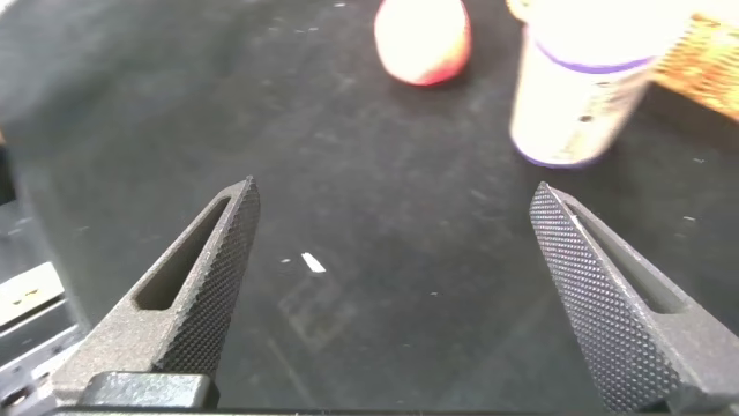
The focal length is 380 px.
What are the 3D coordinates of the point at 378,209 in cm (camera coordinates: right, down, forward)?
(0.9, -0.2, 29.7)

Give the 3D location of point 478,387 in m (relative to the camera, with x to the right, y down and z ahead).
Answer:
(0.071, 0.111, 0.236)

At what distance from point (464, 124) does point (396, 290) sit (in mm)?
141

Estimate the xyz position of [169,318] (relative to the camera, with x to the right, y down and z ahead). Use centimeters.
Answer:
(-4.3, 2.3, 8.1)

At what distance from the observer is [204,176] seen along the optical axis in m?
0.360

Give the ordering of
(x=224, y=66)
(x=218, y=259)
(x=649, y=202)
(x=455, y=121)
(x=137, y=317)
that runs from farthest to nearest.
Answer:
(x=224, y=66)
(x=455, y=121)
(x=649, y=202)
(x=218, y=259)
(x=137, y=317)

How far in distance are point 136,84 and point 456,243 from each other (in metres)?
0.410

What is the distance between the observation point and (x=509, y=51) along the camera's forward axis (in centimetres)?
30.9

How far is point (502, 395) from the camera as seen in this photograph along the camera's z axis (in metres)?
0.230

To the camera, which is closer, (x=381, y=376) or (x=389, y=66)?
(x=381, y=376)

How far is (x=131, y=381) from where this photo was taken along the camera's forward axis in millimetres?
68

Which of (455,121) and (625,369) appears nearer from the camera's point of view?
(625,369)

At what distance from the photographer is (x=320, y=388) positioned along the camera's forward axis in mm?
264

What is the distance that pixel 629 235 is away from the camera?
24.0 centimetres

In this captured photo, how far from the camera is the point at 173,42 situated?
17.38 inches

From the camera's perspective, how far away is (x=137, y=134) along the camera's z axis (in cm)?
40.8

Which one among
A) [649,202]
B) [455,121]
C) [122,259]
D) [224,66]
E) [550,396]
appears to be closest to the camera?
[550,396]

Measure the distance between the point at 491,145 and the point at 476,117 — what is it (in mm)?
28

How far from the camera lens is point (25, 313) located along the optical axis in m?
0.406

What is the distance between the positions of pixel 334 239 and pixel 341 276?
3.1cm

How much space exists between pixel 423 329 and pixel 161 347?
20.6 cm

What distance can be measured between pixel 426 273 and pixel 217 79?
0.304 metres
